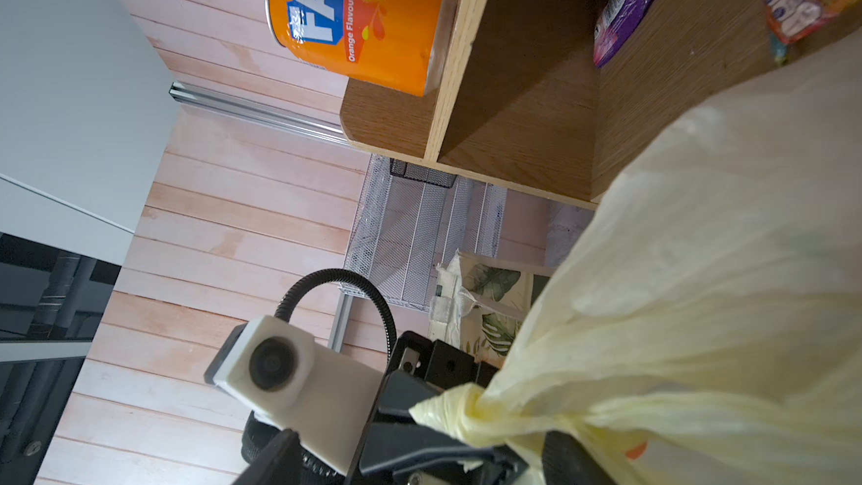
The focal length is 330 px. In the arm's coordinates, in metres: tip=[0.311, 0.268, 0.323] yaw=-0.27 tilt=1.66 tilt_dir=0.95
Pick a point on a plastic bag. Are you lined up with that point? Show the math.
Plastic bag: at (776, 200)
Where the gripper would land, going straight down: (483, 462)
Error right in the picture ≈ 0.077 m
Error up in the picture ≈ -0.028 m, after correcting for the viewing angle (in raw pixels, the point is above the landing spot)
Picture right, in the arm's axes = (cos(yaw), sin(yaw)) = (cos(-0.27), sin(-0.27)) = (0.964, -0.267)
Picture up, in the arm's axes = (-sin(yaw), cos(yaw)) = (0.267, 0.964)
Move = error right × picture right + error up × picture up = 0.077 × (0.964, -0.267) + (-0.028) × (0.267, 0.964) = (0.067, -0.048) m
Goal = tip + move = (0.311, 0.268) + (0.067, -0.048) = (0.378, 0.220) m
Length of the move = √(0.067² + (-0.048)²) = 0.082 m
Lined up (within 0.02 m)? 0.082 ≥ 0.02, so no
